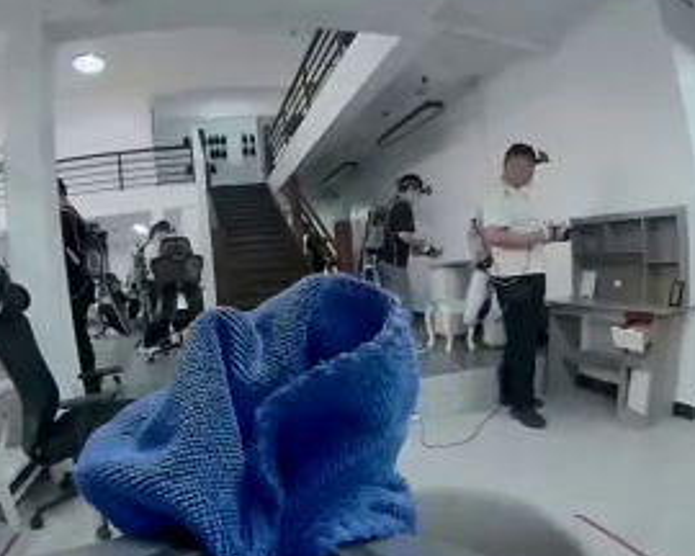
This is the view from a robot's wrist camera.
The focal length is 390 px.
> Is the spot at pixel 503,410 more in the foreground than the spot at pixel 27,1?
1: Yes
2: No
2
> Determine whether the spot at pixel 153,338 or the spot at pixel 608,222 is closer to the camera.
1: the spot at pixel 608,222
2: the spot at pixel 153,338
1
> Out of the spot at pixel 523,402 and the spot at pixel 572,204, which one is the farther away?
1: the spot at pixel 523,402
2: the spot at pixel 572,204
2
> What is the depth value of the spot at pixel 534,274?
1: 8 feet
2: 6 feet
1
> How far from the spot at pixel 153,338 is the spot at pixel 608,222?
1: 5 feet
2: 14 feet
3: 3 feet
4: 8 feet
2
> Checking: how far is the spot at pixel 523,402 from the spot at pixel 534,274?
1: 2 feet
2: 3 feet
2
> Next, the distance between the spot at pixel 503,410 and the spot at pixel 572,204.
1: 12 feet
2: 6 feet
2
